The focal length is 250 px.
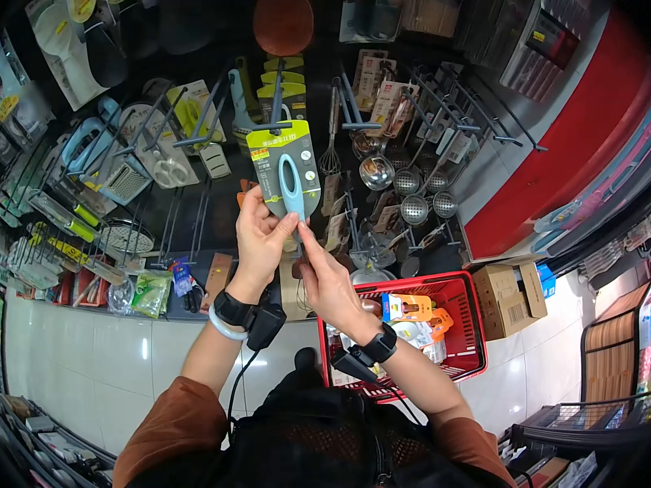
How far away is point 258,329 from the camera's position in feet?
0.989

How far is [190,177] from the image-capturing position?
0.528 meters

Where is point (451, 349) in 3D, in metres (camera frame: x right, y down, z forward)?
(0.423, 0.355, 0.711)

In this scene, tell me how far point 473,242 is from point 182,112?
758 mm

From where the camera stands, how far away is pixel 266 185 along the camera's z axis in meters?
0.307

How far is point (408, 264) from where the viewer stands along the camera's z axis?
0.841m

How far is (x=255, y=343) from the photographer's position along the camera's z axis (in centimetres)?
30.4

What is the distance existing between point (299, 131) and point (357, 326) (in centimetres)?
25.3

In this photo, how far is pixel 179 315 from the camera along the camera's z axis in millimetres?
1076

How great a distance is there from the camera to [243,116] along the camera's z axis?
41.8 centimetres

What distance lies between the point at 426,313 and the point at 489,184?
1.316ft

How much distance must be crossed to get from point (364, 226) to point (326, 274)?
65.8cm

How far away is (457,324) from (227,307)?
2.291ft

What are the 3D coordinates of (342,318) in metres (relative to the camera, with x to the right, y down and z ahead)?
(0.022, 0.095, 0.310)

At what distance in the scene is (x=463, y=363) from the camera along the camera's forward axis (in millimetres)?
622

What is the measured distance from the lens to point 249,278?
294mm

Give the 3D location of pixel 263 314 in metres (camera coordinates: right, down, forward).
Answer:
(-0.077, 0.089, 0.300)

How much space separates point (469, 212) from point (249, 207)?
22.75 inches
